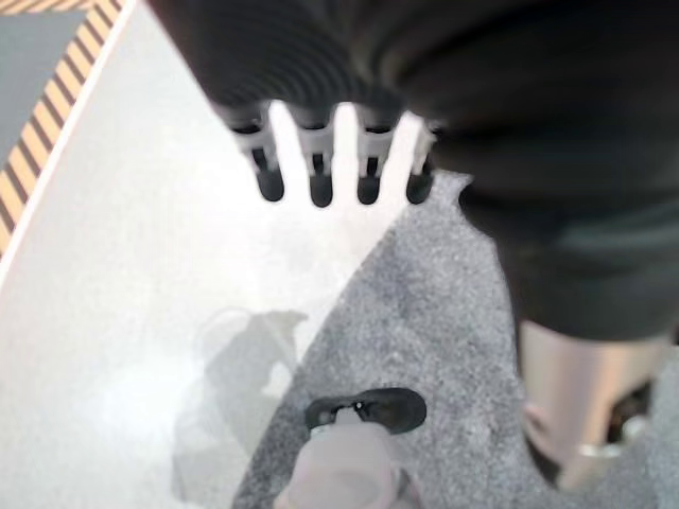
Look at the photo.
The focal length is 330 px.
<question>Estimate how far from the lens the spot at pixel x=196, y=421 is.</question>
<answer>In this image, the depth of the spot at pixel x=196, y=421 is roughly 21.4 inches.</answer>
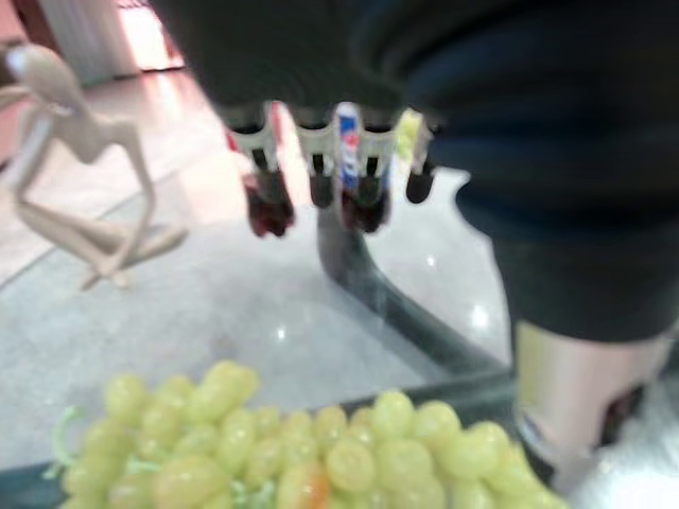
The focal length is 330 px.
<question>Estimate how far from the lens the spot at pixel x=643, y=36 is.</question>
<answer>In this image, the depth of the spot at pixel x=643, y=36 is roughly 1.4 inches.</answer>
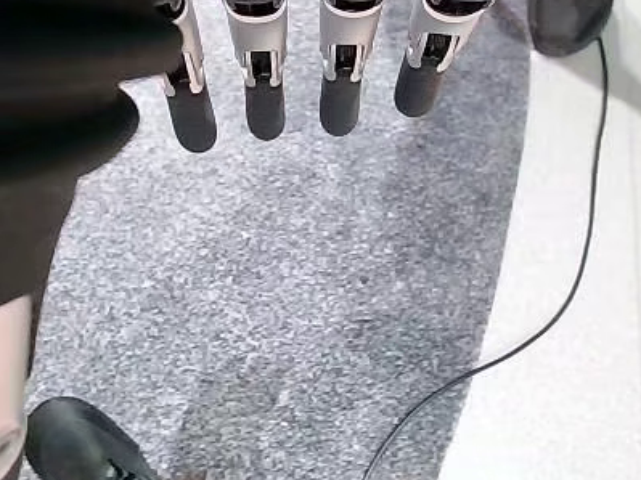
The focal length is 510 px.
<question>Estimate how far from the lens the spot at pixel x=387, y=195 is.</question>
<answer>In this image, the depth of the spot at pixel x=387, y=195 is roughly 25.0 inches.</answer>
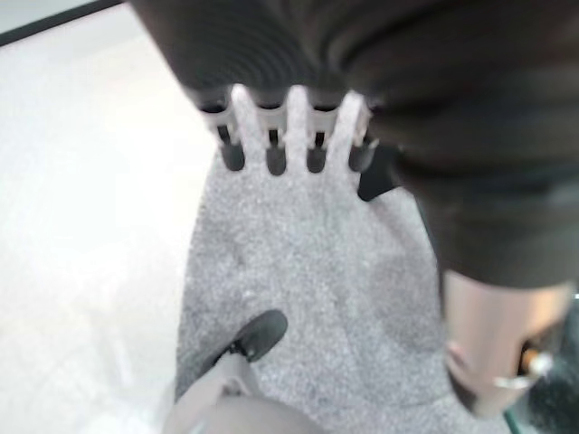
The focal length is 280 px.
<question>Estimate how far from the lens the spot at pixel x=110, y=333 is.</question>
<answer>In this image, the depth of the spot at pixel x=110, y=333 is roughly 22.8 inches.</answer>
